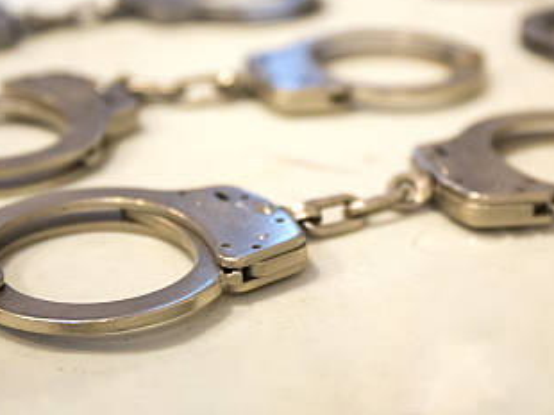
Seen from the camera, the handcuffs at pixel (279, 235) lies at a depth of 20.5 inches.
